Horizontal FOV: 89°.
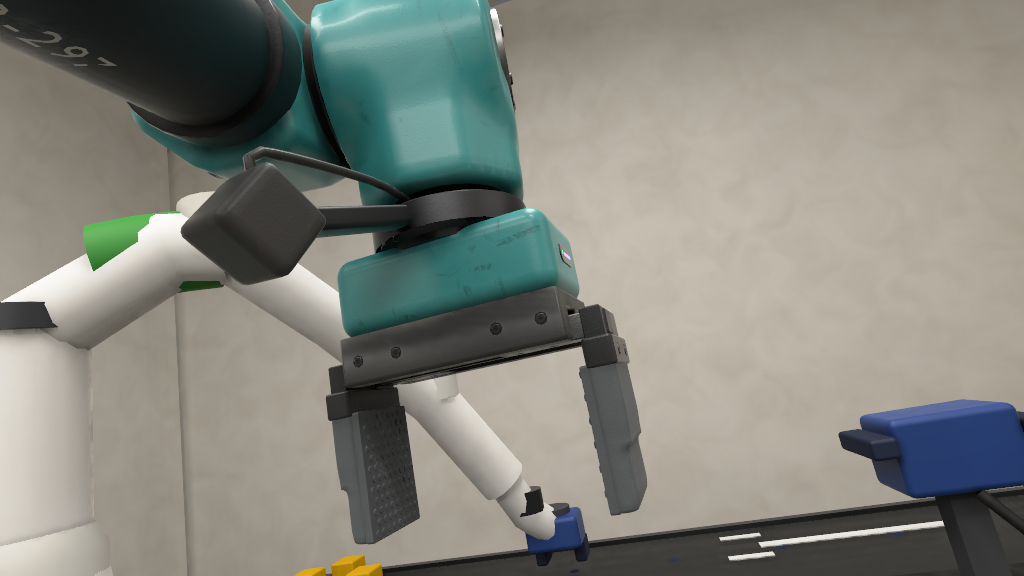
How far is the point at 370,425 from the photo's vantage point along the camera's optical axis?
0.726 feet

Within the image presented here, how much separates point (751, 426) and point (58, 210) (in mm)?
6206

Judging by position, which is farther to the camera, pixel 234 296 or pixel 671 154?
pixel 234 296

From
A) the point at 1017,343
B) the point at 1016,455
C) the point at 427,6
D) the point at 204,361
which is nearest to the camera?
the point at 427,6

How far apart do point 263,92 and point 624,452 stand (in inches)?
7.03

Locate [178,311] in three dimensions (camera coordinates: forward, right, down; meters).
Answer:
(5.617, -3.608, 0.254)

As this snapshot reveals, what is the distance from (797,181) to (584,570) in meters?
3.865

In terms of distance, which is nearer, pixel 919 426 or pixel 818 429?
pixel 919 426

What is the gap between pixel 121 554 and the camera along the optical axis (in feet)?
14.690

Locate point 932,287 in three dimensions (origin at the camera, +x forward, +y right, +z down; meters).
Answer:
(3.938, 3.190, -0.004)

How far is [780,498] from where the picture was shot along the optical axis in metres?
3.957

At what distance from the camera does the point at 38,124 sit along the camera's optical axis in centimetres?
462.3

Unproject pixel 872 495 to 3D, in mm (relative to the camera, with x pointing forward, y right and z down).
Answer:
(3817, 2651, 1526)

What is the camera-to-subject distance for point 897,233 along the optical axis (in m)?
4.055

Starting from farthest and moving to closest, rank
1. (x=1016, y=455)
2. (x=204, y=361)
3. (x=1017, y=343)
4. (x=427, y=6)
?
1. (x=204, y=361)
2. (x=1017, y=343)
3. (x=1016, y=455)
4. (x=427, y=6)

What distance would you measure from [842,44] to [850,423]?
3.124m

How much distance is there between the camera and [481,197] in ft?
0.674

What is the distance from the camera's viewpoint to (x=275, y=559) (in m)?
4.879

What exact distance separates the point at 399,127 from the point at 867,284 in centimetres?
476.3

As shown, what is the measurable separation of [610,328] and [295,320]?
1193 millimetres

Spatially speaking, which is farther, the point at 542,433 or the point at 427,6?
the point at 542,433

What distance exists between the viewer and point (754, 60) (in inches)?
178.86

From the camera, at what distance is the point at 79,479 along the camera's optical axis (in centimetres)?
100.7
